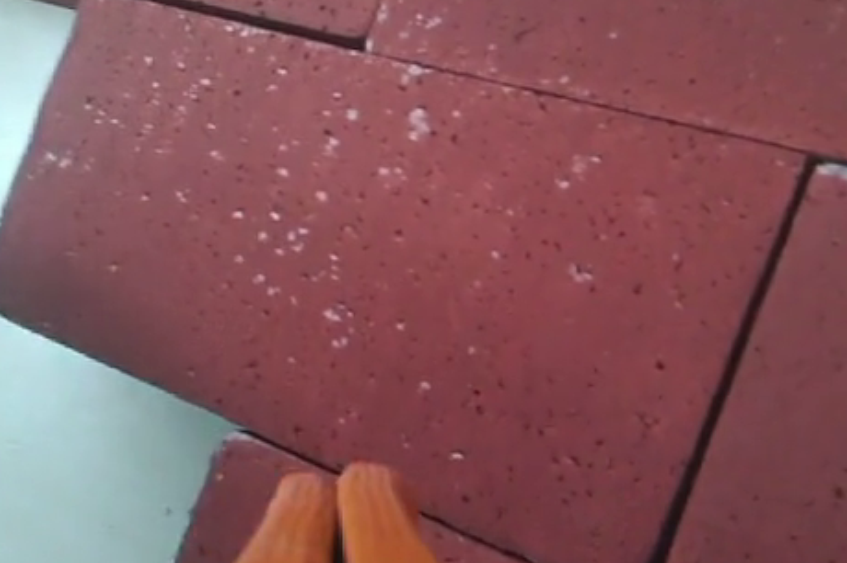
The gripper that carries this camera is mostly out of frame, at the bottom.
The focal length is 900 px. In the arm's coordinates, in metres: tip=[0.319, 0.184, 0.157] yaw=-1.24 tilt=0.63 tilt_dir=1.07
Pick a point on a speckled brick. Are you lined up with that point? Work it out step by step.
Speckled brick: at (803, 558)
Spot straight below the gripper: (546, 469)
Error right in the image ~ 0.057 m
Error up in the image ~ -0.016 m
Image right, in the arm's axes = (cos(yaw), sin(yaw)) = (cos(-1.24), sin(-1.24)) = (0.325, -0.946)
Image up, in the arm's axes = (-sin(yaw), cos(yaw)) = (0.946, 0.325)
Move = error right * image right + error up * image up = 0.057 * (0.325, -0.946) + (-0.016) * (0.946, 0.325) = (0.003, -0.059) m
Goal = tip + move = (0.319, 0.184) + (0.003, -0.059) = (0.322, 0.125) m
Length of the move = sqrt(0.003**2 + (-0.059)**2) = 0.059 m
Lined up (within 0.02 m)? 0.059 >= 0.02, so no
